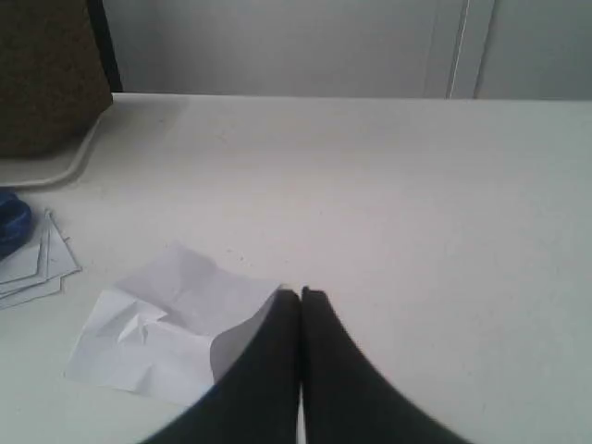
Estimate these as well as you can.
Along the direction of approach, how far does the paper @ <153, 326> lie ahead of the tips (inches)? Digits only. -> 6.2
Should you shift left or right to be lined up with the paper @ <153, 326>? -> left
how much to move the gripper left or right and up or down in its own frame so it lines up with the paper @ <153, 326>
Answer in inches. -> 3.8 left / 4.5 down
